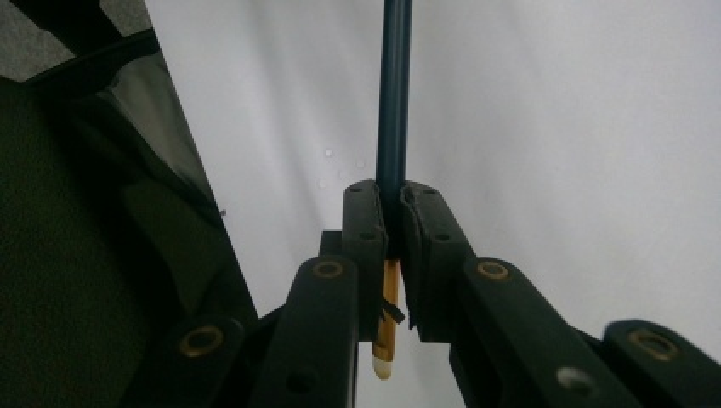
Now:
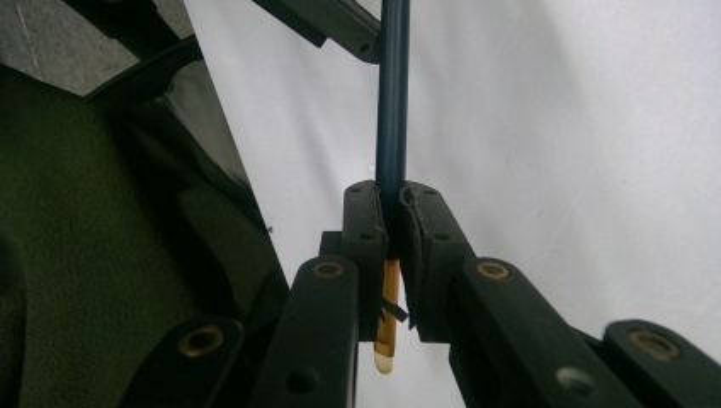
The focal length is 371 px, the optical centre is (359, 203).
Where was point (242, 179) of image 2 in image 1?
[191, 177]
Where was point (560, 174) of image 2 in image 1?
[501, 158]
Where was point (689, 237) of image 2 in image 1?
[610, 215]
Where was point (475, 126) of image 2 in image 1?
[425, 113]
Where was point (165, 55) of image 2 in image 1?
[108, 50]
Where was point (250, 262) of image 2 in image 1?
[198, 260]
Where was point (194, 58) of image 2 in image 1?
[144, 53]
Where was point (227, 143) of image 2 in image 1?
[175, 138]
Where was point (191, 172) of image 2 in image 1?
[134, 166]
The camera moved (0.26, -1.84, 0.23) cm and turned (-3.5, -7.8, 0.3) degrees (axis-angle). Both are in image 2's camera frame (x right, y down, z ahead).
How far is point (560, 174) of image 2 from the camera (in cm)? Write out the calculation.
In image 1: (501, 158)
Lens distortion: small
Corrected for the turn = (501, 158) rotated by (3.5, 7.8, -0.3) degrees = (564, 130)
Parallax in y = 130 − 174 = -44 px
Pixels from centre = 130 − 203 = -73 px
Depth = (focal length × move down − pixels from centre × move ahead) / parallax = (371 × (-1.84) − (-73) × 0.23) / (-44) = (-682.64 − (-16.79)) / (-44) = -665.85 / (-44) = 15.1 cm
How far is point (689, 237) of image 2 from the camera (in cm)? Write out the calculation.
In image 1: (610, 215)
Lens distortion: small
Corrected for the turn = (610, 215) rotated by (3.5, 7.8, -0.3) degrees = (692, 191)
Parallax in y = 191 − 237 = -46 px
Pixels from centre = 191 − 203 = -12 px
Depth = (focal length × move down − pixels from centre × move ahead) / parallax = (371 × (-1.84) − (-12) × 0.23) / (-46) = (-682.64 − (-2.76)) / (-46) = -679.88 / (-46) = 14.8 cm
